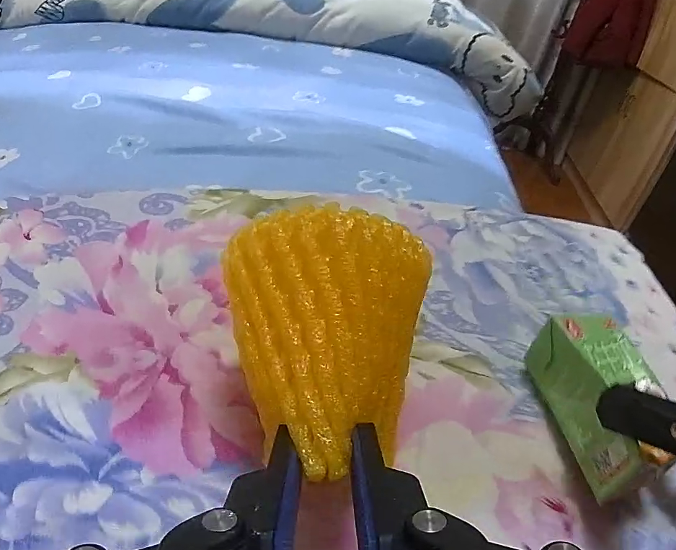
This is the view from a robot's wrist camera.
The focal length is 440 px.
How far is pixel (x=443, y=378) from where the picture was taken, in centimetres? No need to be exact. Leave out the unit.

19

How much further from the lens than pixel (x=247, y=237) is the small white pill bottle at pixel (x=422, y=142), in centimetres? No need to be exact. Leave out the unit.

not visible

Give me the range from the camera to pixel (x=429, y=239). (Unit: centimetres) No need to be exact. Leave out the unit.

27

